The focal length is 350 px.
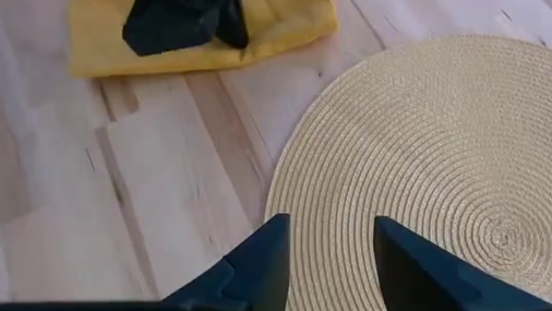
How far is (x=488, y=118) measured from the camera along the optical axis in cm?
29.4

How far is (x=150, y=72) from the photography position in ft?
1.045

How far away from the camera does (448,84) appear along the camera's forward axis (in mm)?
308

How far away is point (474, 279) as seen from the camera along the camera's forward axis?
0.206 feet

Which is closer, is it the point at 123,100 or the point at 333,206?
the point at 333,206

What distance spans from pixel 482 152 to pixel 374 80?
11.0 cm

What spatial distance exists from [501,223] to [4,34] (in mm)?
469

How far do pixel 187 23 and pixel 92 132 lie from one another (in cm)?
13.8

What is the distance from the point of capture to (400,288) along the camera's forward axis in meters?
0.080

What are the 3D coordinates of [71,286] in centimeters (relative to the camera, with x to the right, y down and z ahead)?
(-15.1, 9.7, 26.9)

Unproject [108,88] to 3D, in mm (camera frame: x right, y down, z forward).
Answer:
(-147, -58, 326)

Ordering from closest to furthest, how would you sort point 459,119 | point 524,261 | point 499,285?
1. point 499,285
2. point 524,261
3. point 459,119

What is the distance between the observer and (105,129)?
12.31 inches

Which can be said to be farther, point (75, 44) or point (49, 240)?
point (75, 44)

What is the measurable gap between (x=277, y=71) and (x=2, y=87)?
0.244 m

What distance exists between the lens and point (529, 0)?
335 millimetres

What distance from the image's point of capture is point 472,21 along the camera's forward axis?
330 millimetres

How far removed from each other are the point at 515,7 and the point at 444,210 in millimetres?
222

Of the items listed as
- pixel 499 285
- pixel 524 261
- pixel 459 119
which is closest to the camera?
pixel 499 285

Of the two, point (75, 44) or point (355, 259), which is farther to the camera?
point (75, 44)

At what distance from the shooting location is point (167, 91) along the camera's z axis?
0.319m

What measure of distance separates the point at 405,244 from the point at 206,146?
236mm

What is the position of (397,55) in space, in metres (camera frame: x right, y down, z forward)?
(0.112, -0.092, 0.321)
